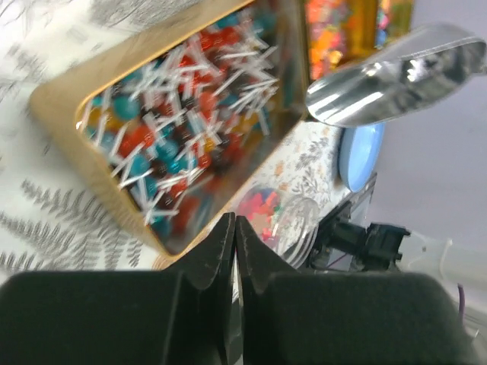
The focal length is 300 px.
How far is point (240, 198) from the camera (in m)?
0.32
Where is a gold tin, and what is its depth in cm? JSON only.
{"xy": [58, 102], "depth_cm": 12.9}
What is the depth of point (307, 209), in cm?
33.8
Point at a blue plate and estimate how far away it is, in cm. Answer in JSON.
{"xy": [361, 142], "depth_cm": 60.6}
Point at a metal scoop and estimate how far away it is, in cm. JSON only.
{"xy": [427, 65], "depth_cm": 19.0}
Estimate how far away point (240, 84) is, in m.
0.24
